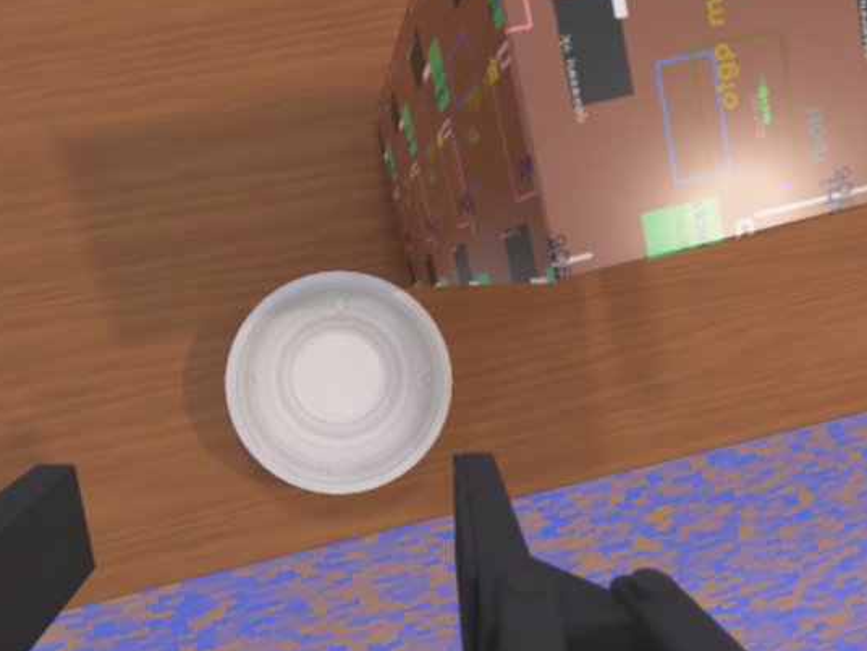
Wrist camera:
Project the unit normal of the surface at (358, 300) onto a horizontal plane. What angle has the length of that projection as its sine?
54 degrees
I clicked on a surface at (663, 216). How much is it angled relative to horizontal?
0 degrees
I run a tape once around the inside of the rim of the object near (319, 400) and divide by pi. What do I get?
0.098 m
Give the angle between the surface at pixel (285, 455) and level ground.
62 degrees
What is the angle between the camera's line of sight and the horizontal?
80 degrees
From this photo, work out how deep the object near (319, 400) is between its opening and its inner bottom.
0.037 m
